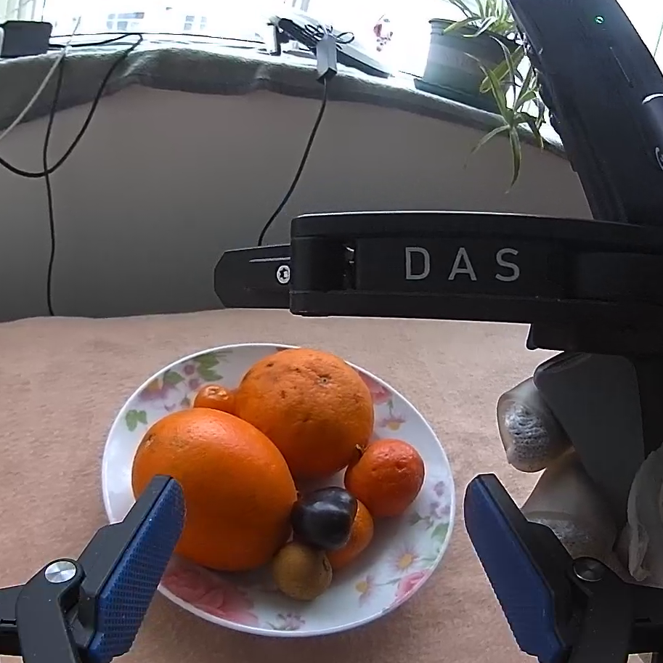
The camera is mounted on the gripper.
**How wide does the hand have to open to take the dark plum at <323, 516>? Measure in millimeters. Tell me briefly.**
Measured across, the dark plum at <323, 516> comes to 24 mm.

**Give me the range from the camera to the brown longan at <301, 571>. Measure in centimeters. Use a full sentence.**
The camera is separated from the brown longan at <301, 571> by 16 cm.

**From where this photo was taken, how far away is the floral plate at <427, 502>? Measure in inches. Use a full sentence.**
From where the picture was taken, the floral plate at <427, 502> is about 9 in away.

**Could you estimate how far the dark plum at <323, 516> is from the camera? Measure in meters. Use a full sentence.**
From the viewpoint of this photo, the dark plum at <323, 516> is 0.17 m away.

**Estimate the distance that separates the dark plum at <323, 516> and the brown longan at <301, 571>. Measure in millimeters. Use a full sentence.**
The distance separating the dark plum at <323, 516> and the brown longan at <301, 571> is roughly 25 mm.

